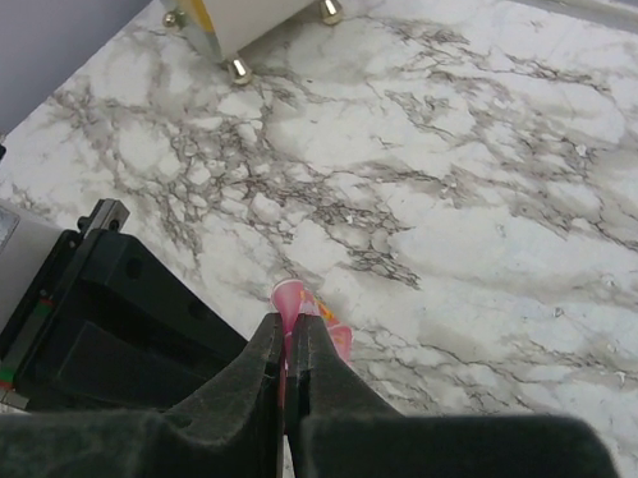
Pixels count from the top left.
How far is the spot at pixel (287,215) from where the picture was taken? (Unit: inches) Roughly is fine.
Roughly 19 inches from the viewpoint.

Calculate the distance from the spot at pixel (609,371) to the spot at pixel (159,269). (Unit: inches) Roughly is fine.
Close to 12 inches.

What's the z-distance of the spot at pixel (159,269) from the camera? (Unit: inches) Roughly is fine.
I'd say 7 inches.

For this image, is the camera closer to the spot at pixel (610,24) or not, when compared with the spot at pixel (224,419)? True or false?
false

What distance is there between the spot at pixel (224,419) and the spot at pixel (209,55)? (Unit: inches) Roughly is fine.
Roughly 21 inches in a straight line.

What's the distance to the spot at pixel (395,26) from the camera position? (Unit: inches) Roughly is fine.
Around 22 inches.

